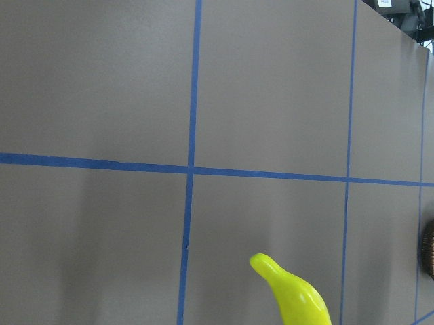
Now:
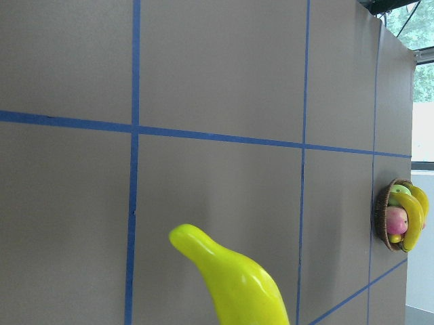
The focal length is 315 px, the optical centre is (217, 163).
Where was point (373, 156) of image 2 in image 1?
[421, 188]
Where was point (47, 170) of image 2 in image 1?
[116, 209]
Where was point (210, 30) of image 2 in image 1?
[259, 74]
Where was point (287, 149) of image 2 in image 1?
[331, 184]
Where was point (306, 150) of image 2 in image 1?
[350, 184]
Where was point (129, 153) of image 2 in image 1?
[184, 192]
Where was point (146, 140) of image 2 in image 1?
[200, 180]
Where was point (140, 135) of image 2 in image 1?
[194, 175]
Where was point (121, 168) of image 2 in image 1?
[177, 206]
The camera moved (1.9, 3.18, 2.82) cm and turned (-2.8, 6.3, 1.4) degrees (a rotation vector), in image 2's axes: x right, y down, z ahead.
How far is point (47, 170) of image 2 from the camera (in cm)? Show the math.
In image 1: (116, 209)
Lens distortion: small
With the camera's turn undone = (116, 209) rotated by (2.8, -6.3, -1.4) degrees = (78, 198)
Shift in x = 78 - 47 = 31 px
Pixels from centre = 78 - 217 = -139 px
Depth = (focal length * move right - pixels from centre * move ahead) / shift = (315 * 1.9 - (-139) * 2.82) / 31 = (598.5 - (-391.98)) / 31 = 990.48 / 31 = 32.0 cm
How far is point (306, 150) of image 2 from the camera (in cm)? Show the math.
In image 1: (350, 184)
Lens distortion: small
With the camera's turn undone = (350, 184) rotated by (2.8, -6.3, -1.4) degrees = (311, 165)
Shift in y = 165 - 150 = 15 px
Pixels from centre = 165 - 163 = 2 px
Depth = (focal length * move down - pixels from centre * move ahead) / shift = (315 * 3.18 - 2 * 2.82) / 15 = (1001.7 - 5.64) / 15 = 996.06 / 15 = 66.4 cm
